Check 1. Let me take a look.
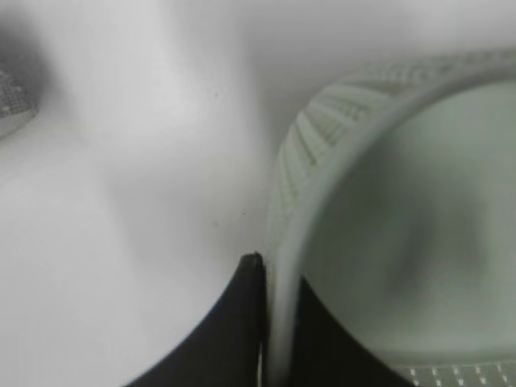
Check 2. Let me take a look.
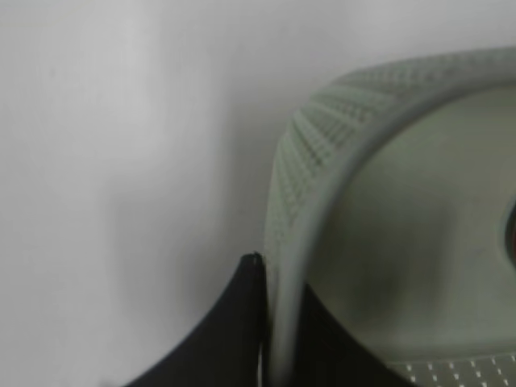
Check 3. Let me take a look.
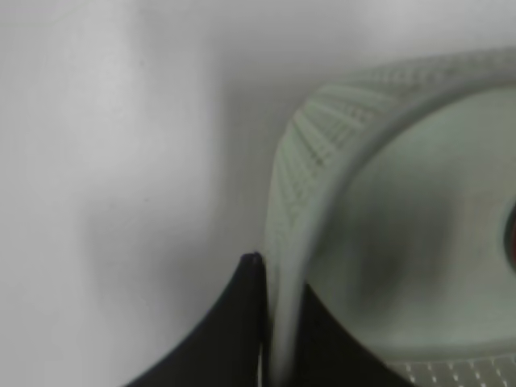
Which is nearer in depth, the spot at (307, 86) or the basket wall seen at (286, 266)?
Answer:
basket wall seen at (286, 266)
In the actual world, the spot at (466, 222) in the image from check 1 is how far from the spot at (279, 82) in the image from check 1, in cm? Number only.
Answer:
10.3
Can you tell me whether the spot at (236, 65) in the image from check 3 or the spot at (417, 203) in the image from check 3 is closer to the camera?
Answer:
spot at (236, 65) in the image from check 3
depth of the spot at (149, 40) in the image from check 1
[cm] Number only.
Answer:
13.7
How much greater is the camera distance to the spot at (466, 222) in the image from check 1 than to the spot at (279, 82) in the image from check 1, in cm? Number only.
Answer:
2.9
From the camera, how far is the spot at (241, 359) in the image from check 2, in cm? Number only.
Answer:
7.1
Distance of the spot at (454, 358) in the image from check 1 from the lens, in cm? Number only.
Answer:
18.8
